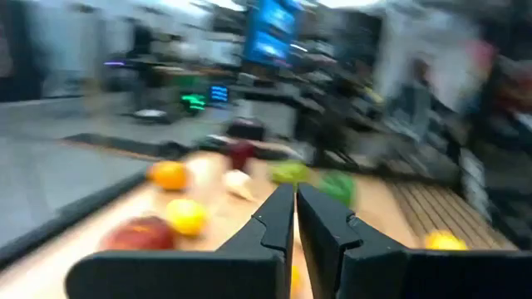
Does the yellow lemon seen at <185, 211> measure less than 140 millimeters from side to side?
Yes.

